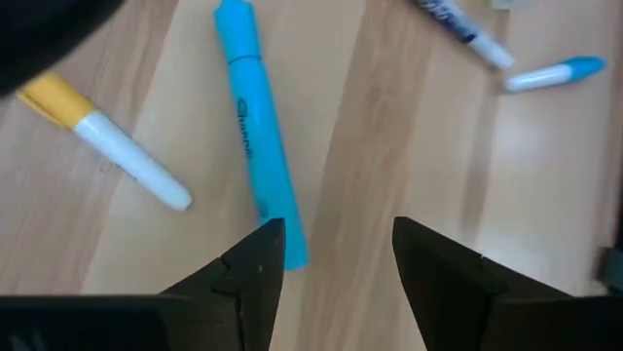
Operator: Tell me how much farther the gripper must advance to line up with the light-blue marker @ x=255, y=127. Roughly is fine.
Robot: 4 cm forward.
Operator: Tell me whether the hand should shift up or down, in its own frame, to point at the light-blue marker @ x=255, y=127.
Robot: You'd move up.
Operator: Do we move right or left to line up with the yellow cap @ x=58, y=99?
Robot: From what I can see, left.
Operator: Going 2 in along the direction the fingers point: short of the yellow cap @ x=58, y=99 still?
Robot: no
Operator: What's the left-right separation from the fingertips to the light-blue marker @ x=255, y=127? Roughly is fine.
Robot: Approximately 4 cm to the left.
